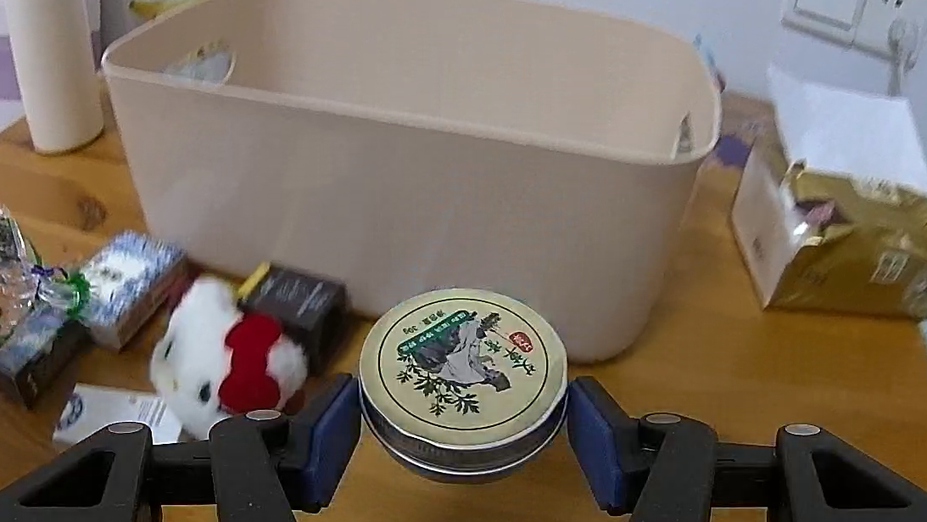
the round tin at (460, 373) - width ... 4.5 cm
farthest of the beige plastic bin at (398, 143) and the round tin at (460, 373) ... the beige plastic bin
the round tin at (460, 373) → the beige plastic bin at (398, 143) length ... 11.4 cm
